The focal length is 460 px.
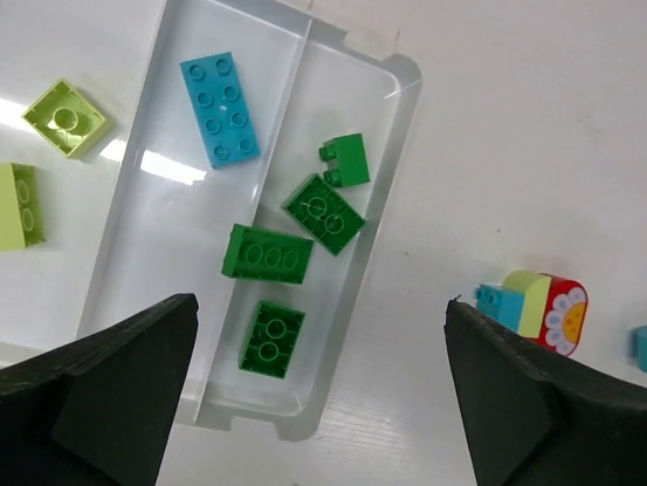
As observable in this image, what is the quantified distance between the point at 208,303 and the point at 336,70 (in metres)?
0.181

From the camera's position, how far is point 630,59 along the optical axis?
370 mm

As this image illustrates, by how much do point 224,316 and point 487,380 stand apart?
0.776 feet

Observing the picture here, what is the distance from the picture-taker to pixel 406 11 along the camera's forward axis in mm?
327

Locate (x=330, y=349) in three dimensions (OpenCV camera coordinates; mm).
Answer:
(5, 78, 335)

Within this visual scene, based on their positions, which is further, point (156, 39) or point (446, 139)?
point (446, 139)

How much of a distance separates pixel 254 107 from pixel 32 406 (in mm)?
261

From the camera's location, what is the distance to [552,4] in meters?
0.350

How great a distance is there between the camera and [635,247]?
0.389 metres

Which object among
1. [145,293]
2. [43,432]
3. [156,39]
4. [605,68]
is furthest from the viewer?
[605,68]

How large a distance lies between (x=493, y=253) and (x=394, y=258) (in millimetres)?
83

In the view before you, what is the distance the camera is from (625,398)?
0.068m

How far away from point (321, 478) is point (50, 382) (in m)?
0.316

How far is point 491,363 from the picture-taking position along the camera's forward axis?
103 mm

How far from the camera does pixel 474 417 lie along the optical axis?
0.380 ft

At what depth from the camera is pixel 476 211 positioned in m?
0.353

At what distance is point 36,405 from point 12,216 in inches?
8.88

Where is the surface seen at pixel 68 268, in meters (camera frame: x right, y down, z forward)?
(-0.161, 0.016, 0.292)

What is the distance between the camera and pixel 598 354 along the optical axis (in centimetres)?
39.2

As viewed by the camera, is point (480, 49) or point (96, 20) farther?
point (480, 49)

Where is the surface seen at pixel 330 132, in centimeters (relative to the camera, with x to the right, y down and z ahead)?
(0.5, -7.6, 31.9)

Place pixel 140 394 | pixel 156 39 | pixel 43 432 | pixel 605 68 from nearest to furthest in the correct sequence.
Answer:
pixel 43 432, pixel 140 394, pixel 156 39, pixel 605 68
